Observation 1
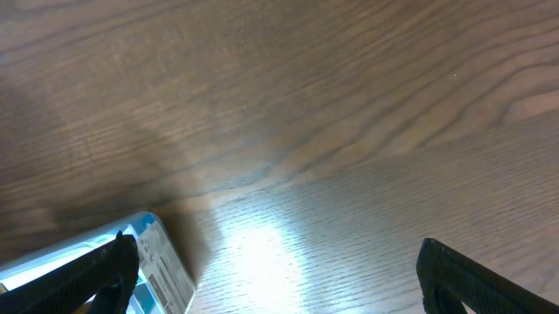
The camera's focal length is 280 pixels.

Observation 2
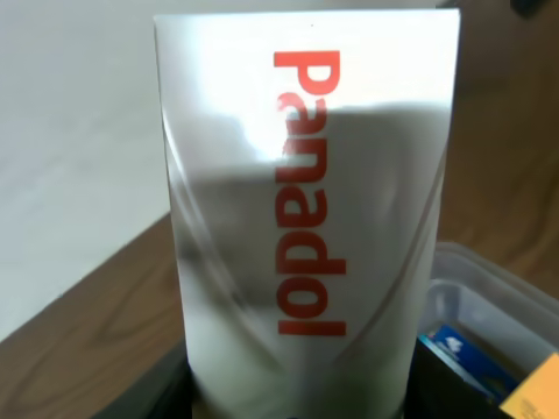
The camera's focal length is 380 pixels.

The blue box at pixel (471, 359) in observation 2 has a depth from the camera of 0.251 m.
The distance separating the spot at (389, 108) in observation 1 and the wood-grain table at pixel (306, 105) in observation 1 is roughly 0.077 m.
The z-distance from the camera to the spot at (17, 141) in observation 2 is 0.364 m.
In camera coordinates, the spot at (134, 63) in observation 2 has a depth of 0.380 m.
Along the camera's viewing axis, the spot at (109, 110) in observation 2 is 0.390 m out.
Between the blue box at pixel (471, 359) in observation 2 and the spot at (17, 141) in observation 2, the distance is 0.431 m.
